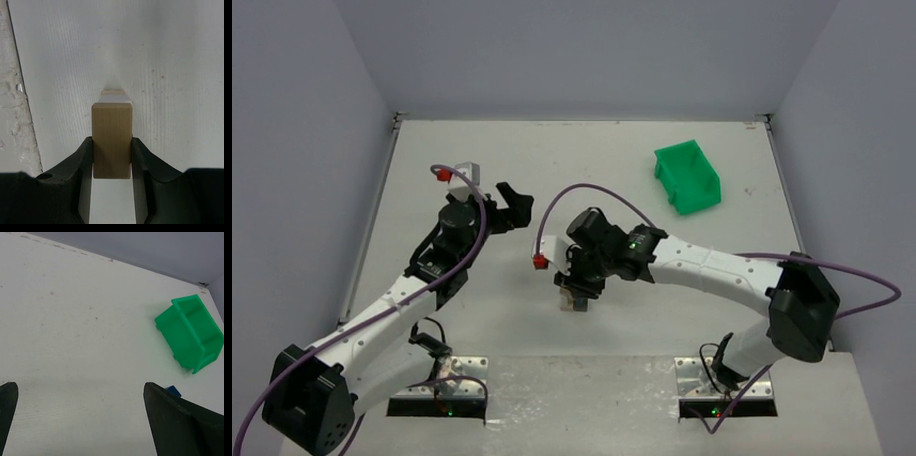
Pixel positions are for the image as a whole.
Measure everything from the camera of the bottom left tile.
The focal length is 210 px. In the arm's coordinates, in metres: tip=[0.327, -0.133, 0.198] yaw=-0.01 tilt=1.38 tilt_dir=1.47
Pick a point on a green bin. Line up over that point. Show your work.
Green bin: pixel (190, 331)
Spot straight below the gripper: (25, 440)
Error right in the picture ~ 0.328 m
Error up in the picture ~ 0.254 m
Picture right, in the arm's axes = (cos(yaw), sin(yaw)) = (cos(-0.01), sin(-0.01)) = (1.000, -0.010)
Picture up, in the arm's axes = (-sin(yaw), cos(yaw)) = (0.010, 1.000)
Move = error right * picture right + error up * picture up = 0.328 * (1.000, -0.010) + 0.254 * (0.010, 1.000) = (0.331, 0.251) m
New position = tip + move = (0.327, -0.133) + (0.331, 0.251) = (0.658, 0.118) m
Length of the move = sqrt(0.331**2 + 0.251**2) = 0.415 m
Lined up before moving (within 0.02 m)? 0.415 >= 0.02, so no
